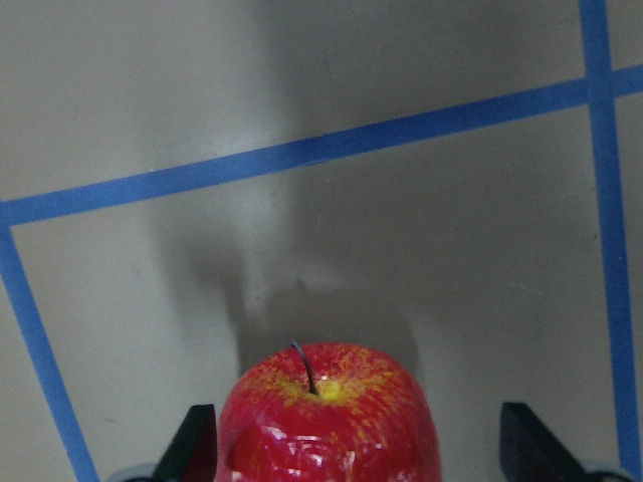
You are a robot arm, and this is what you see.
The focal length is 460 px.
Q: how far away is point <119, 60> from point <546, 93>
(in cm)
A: Measured in 3D, the distance from point <546, 93> to point <119, 60> is 15.6 cm.
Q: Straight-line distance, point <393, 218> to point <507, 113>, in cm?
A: A string stretched from point <393, 218> to point <507, 113> would measure 5.7 cm.
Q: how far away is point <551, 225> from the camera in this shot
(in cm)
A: From where the picture was taken, point <551, 225> is about 18.3 cm away.
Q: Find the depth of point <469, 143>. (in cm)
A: From where the picture was taken, point <469, 143> is about 17.5 cm away.
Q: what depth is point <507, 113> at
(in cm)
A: The camera sees point <507, 113> at a depth of 17.3 cm.
